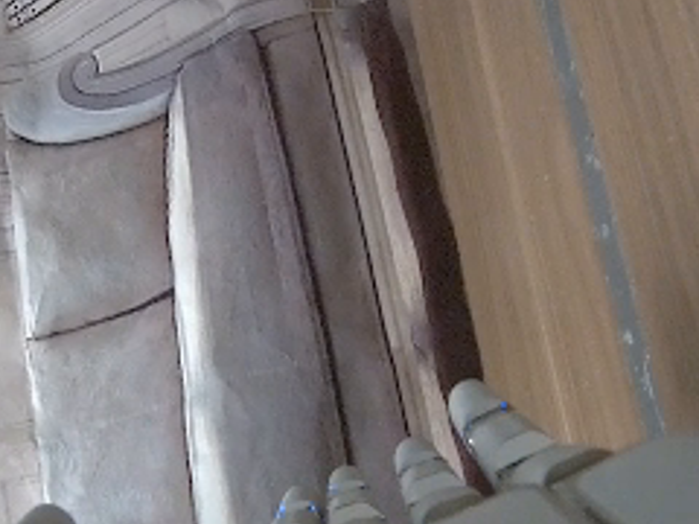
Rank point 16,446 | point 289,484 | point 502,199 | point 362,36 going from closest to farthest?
point 502,199, point 289,484, point 16,446, point 362,36

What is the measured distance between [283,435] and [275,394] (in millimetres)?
30

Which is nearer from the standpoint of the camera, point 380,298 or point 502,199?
point 502,199

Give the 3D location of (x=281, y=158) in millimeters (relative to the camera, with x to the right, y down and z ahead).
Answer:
(-61, -77, 560)

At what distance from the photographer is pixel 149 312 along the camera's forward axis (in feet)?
1.778

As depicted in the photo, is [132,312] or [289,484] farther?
[132,312]

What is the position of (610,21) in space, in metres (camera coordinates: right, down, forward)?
(0.082, -0.069, 0.247)

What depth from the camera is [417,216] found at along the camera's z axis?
0.556 m

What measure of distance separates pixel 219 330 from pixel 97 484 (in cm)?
15.8

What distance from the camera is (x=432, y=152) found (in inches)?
22.79

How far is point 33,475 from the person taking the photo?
50.3cm

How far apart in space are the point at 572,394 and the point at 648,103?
0.464 feet

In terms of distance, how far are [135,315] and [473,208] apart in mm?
285

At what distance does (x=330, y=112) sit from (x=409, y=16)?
0.103m

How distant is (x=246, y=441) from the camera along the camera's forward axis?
47.1cm

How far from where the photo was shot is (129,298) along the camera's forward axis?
0.549m

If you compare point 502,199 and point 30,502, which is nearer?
point 502,199

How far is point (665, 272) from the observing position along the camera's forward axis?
9.05 inches

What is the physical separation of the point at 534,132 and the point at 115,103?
0.421m

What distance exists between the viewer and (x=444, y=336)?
521 millimetres

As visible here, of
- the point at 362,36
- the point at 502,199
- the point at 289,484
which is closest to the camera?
the point at 502,199

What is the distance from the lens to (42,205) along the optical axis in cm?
58.7

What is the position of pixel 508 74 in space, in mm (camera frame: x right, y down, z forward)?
(74, -82, 361)
